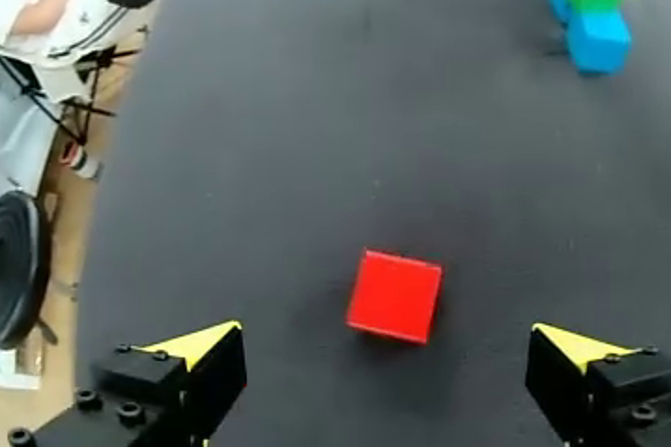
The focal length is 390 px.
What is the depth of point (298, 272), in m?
0.185
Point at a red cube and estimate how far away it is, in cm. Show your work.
Location: (393, 300)
Edge pixels: (355, 287), (434, 305)
Span in the image = √((434 - 355)² + (305 - 287)²) = 81 px
Real span ≈ 3.1 cm
Depth = focal length · real span / span in the image = 390 · 3.1 / 81 = 14.9 cm
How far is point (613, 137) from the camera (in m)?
0.201
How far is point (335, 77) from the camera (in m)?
0.231
